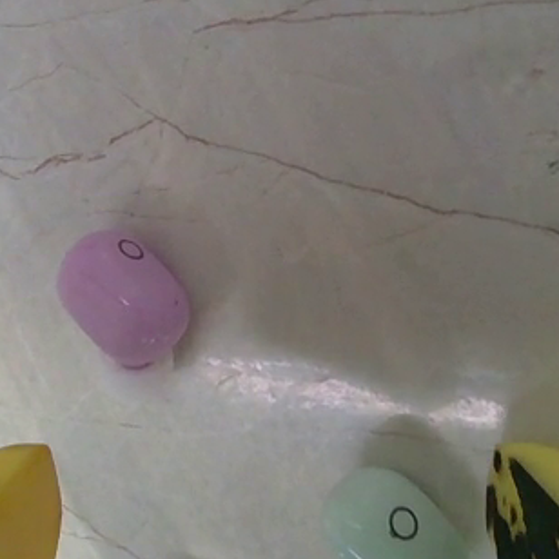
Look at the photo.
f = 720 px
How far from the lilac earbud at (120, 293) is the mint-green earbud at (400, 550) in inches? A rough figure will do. ~2 inches.
